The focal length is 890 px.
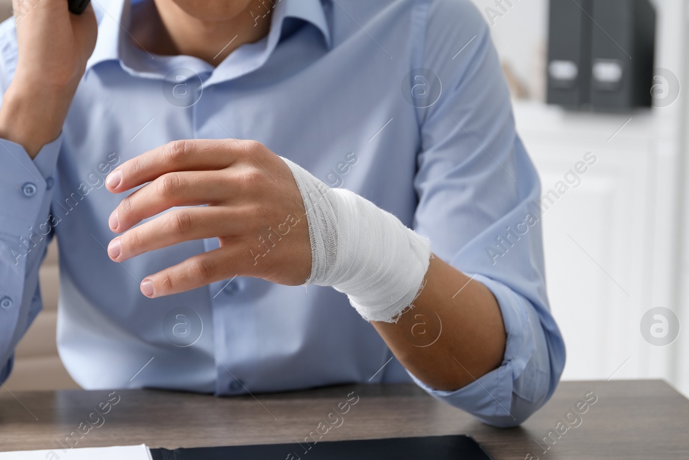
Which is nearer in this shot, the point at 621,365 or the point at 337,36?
the point at 337,36

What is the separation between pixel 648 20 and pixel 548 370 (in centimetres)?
166

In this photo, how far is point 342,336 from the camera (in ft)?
3.35

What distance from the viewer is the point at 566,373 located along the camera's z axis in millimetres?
2480

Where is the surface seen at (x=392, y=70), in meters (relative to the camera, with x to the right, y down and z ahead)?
(0.06, -0.19, 1.06)

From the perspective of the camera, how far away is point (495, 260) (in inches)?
36.7

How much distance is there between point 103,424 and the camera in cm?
80

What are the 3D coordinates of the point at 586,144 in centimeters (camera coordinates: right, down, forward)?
(63, -22, 234)

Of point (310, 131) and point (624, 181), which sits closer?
point (310, 131)

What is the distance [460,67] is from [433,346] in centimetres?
39

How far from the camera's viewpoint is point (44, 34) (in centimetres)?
92

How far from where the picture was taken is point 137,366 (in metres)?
1.01

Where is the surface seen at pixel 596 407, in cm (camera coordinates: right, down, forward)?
(25, 17, 88)

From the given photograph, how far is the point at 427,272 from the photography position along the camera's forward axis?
80cm

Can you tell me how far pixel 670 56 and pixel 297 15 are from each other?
1.43m

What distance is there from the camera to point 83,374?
1.05 m

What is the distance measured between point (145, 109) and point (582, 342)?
168 centimetres

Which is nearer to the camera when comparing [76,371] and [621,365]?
[76,371]

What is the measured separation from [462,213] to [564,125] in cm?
149

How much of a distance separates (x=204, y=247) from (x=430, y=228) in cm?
25

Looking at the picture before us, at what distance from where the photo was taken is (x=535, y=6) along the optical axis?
265 centimetres
